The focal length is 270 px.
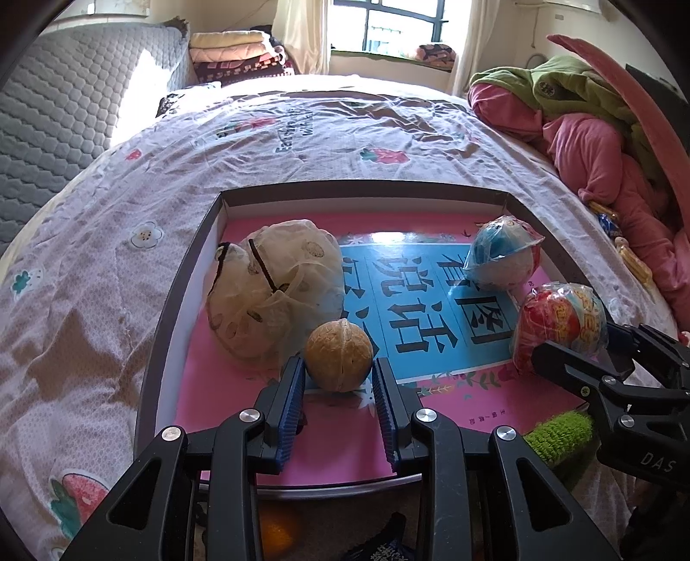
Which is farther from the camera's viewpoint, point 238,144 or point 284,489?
point 238,144

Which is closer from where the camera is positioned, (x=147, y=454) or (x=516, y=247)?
(x=147, y=454)

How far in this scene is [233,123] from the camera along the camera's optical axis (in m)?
0.415

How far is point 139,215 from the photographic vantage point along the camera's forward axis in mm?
218

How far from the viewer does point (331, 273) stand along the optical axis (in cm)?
14.3

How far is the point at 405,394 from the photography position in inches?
3.53

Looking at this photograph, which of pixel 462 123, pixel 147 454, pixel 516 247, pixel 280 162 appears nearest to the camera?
pixel 147 454

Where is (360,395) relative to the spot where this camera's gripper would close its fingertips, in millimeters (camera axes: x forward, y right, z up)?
(-1, 10, -16)

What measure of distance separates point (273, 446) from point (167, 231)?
226mm

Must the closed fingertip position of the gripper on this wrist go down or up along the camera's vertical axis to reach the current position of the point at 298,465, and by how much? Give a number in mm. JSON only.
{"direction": "down", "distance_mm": 44}

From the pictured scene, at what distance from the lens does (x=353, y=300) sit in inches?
6.66

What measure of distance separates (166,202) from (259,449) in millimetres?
279

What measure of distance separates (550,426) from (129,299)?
269 millimetres

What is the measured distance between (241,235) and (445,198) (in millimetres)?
197

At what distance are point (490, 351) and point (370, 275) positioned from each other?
0.317 feet

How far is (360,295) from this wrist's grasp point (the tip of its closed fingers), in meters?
0.056

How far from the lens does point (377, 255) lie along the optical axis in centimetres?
19.9

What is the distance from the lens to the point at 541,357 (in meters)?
0.110

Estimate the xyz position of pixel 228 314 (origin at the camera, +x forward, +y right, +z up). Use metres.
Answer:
(0.129, -0.058, -0.010)

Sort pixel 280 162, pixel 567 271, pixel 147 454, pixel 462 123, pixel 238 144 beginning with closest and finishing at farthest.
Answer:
pixel 147 454 → pixel 567 271 → pixel 280 162 → pixel 238 144 → pixel 462 123

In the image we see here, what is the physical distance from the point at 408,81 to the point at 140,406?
118.95 inches

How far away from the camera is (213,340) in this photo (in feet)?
0.476

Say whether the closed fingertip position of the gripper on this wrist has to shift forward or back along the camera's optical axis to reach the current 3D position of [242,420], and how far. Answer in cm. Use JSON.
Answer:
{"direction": "back", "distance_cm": 5.7}

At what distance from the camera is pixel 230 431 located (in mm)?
67

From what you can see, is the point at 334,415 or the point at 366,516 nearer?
the point at 366,516

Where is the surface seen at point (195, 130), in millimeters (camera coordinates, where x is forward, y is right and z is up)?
(396, -289, 329)

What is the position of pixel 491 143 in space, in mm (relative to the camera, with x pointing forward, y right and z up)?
(451, 335, 339)
